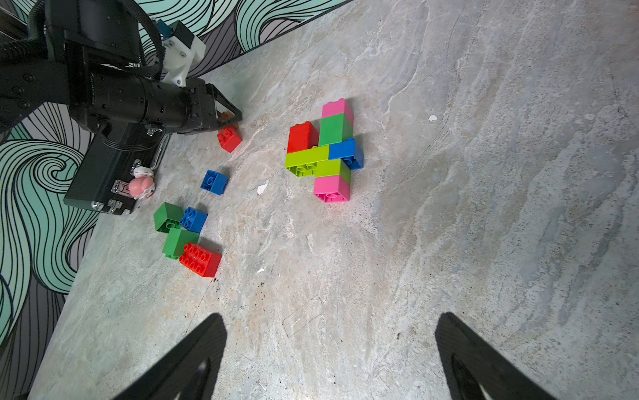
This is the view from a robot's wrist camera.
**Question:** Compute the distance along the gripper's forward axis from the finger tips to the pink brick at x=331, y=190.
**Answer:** Approx. 6.6 in

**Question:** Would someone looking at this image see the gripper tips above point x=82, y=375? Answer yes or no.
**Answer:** Yes

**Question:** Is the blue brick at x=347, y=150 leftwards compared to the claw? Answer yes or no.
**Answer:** No

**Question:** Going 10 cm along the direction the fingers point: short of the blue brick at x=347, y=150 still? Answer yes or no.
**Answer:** Yes

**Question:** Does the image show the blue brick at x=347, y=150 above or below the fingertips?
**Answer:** Above

